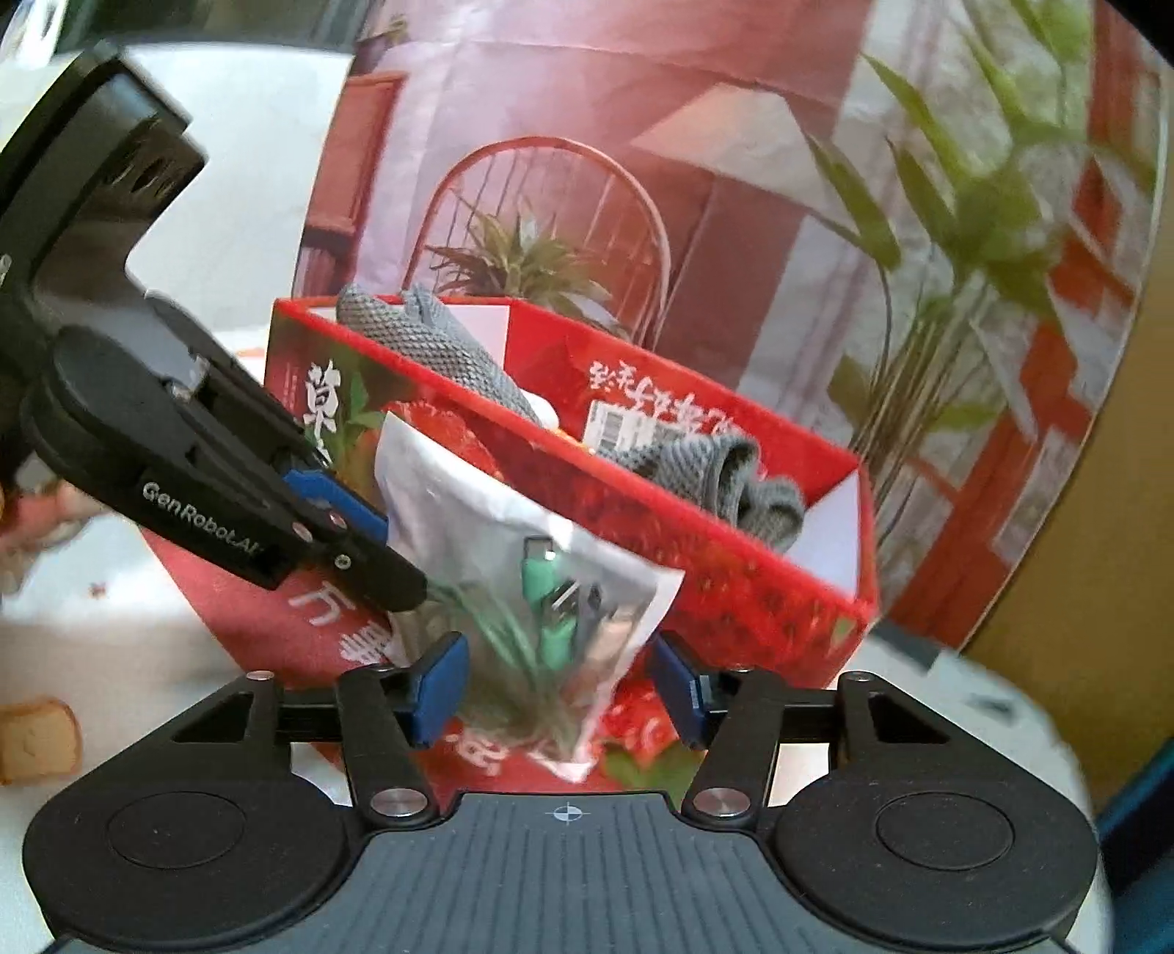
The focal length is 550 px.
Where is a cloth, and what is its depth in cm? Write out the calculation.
Pixel: (711, 472)
Edges: (695, 504), (734, 433)
Size in pixels = √((734 - 695)² + (504 - 433)²) = 81 px
True size ≈ 2.8 cm
Distance = focal length · true size / size in pixels = 550 · 2.8 / 81 = 19.0 cm
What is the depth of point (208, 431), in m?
0.101
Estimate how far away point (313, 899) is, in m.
0.039
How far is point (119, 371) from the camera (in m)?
0.081
